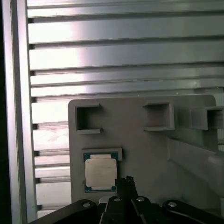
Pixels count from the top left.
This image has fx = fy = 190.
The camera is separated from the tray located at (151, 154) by 10.5 in.
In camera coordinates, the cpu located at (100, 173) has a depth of 9.9 in.
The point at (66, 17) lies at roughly 11.0 in from the camera.
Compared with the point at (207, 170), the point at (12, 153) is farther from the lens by 4.8 in.
